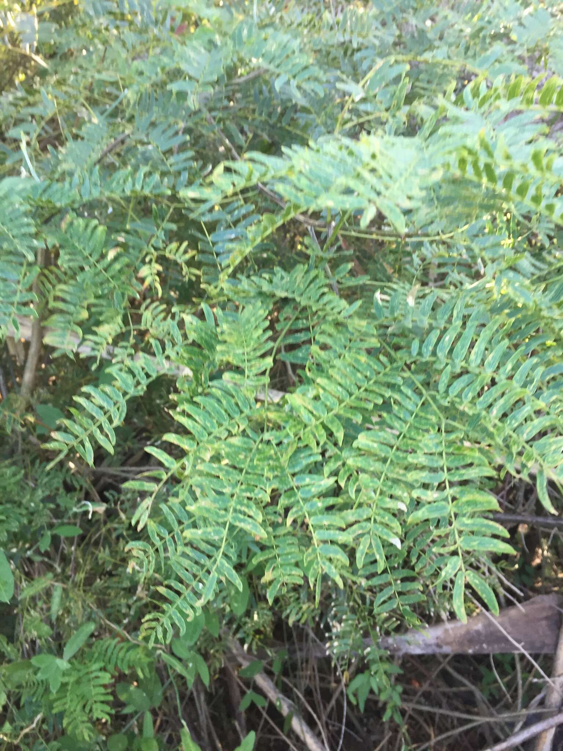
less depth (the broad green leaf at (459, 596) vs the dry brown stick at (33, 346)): the broad green leaf
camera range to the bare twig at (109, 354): 33 inches
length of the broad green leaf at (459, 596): 2 inches
